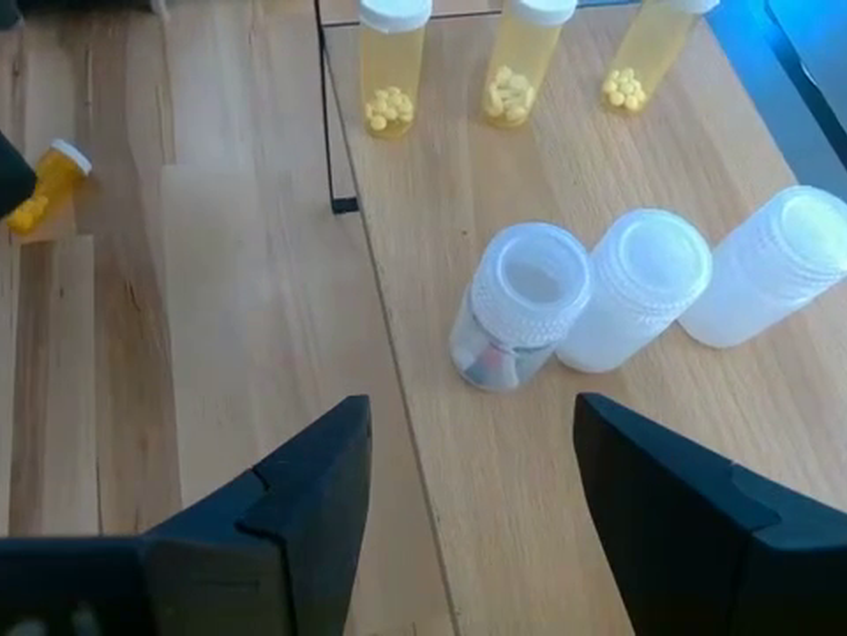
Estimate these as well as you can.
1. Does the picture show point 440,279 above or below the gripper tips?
above
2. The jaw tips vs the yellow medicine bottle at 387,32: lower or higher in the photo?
lower
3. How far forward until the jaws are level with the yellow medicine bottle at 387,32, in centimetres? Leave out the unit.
13
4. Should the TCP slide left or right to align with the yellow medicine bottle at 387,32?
left
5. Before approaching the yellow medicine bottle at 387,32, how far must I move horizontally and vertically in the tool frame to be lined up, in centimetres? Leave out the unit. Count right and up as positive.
(-2, 8)
